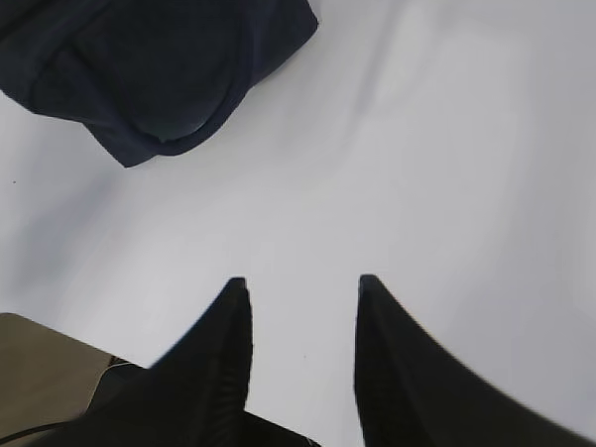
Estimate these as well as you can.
Operator: Point (256, 40) is it farther from camera than point (295, 395)? Answer yes or no.
Robot: no
Operator: Point (545, 225) is it farther from camera than point (32, 104)? Answer yes or no.
Robot: yes
Operator: Tell me if point (218, 157) is nearer to the camera than 1 m. Answer yes or no.
Robot: yes
Operator: Tell me the distance from the camera to point (512, 33). Report lengths in m. Just the number.
Robot: 0.435
Operator: Depth to point (335, 257), please. Report lengths in m. Just the number.
Robot: 0.443
